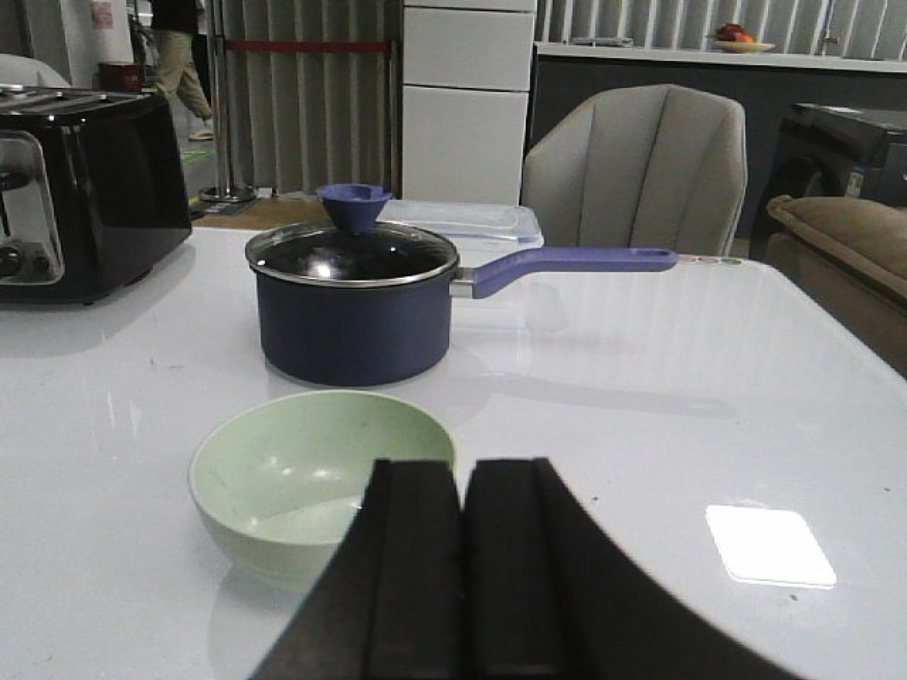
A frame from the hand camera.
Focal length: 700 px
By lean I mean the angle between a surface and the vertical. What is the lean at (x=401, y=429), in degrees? 17
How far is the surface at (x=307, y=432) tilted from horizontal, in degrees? 85
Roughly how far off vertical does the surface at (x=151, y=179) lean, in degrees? 2
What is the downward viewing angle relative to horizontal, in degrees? 24
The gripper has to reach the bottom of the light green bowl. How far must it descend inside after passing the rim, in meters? 0.053
